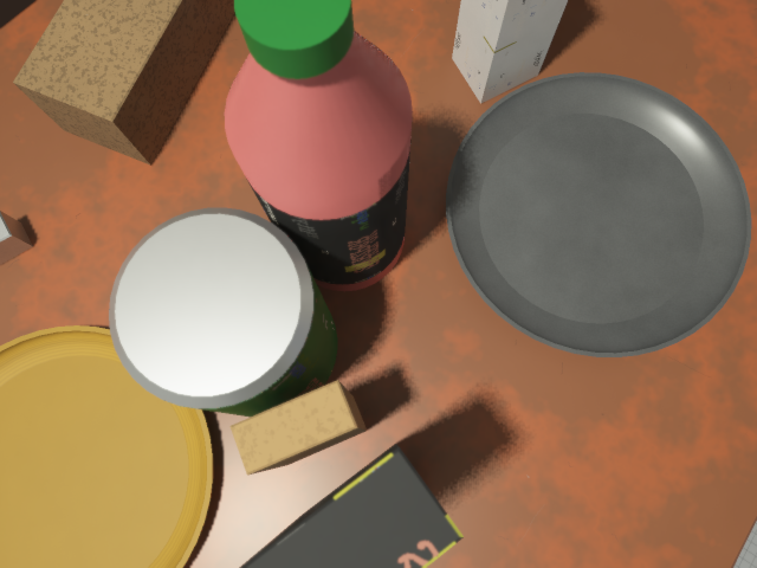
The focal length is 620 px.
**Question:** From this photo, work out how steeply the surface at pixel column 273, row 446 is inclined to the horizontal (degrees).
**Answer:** 0

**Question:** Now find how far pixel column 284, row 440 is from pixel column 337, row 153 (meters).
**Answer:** 0.104

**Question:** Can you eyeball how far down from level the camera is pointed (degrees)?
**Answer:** 76

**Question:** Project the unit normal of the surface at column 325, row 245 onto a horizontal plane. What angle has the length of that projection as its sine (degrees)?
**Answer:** 90

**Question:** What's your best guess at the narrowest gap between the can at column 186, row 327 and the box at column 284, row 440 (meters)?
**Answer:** 0.004

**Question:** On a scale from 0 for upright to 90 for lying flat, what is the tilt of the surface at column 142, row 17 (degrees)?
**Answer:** 90

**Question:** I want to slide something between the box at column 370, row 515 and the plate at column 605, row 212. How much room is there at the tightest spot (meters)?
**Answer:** 0.081

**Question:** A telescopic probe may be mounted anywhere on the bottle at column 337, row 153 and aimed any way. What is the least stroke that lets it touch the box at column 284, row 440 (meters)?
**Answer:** 0.056

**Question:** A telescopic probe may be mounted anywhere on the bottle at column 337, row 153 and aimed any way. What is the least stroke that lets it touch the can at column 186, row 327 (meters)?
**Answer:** 0.004

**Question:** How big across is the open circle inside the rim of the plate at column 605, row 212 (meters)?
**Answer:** 0.154

